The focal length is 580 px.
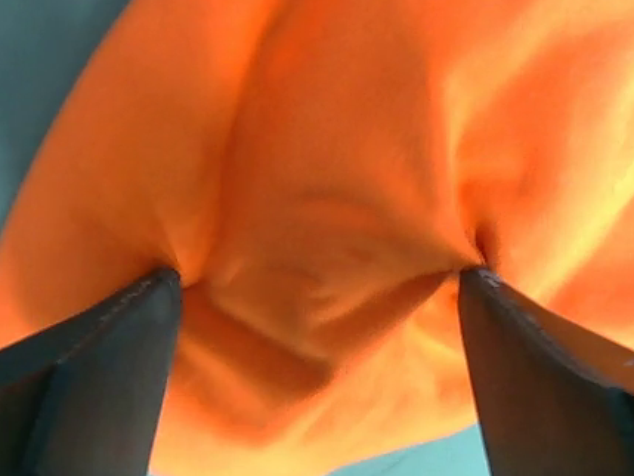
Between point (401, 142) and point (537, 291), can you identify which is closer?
point (401, 142)

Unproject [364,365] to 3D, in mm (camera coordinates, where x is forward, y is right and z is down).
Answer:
(146, 12, 32)

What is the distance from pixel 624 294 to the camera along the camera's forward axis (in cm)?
16.1

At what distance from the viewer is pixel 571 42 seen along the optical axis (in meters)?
0.123

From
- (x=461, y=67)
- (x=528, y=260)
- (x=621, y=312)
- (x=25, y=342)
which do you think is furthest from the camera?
(x=621, y=312)

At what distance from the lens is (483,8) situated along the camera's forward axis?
115 millimetres

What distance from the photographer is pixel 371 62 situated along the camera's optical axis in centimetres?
11.6

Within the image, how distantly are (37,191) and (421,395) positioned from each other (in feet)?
0.364

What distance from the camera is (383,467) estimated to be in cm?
29.0

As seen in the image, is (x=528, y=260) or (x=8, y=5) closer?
(x=8, y=5)

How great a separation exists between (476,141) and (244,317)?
6.8cm

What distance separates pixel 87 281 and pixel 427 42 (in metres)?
0.093

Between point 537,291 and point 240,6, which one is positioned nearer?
point 240,6

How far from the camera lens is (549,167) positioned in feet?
0.431

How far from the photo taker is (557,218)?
13.7cm

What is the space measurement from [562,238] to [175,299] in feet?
0.315

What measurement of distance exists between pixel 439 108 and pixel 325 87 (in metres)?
0.024

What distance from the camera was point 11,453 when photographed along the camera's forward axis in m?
0.071

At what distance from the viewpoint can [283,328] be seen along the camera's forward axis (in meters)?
0.140

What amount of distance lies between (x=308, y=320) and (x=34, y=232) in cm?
6.6

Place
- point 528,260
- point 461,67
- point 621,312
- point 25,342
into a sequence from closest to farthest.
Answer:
point 25,342 < point 461,67 < point 528,260 < point 621,312

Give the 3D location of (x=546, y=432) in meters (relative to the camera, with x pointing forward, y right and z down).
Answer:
(0.093, 0.036, 0.031)

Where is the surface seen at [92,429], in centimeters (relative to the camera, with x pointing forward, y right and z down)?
(9.5, -3.7, 3.1)
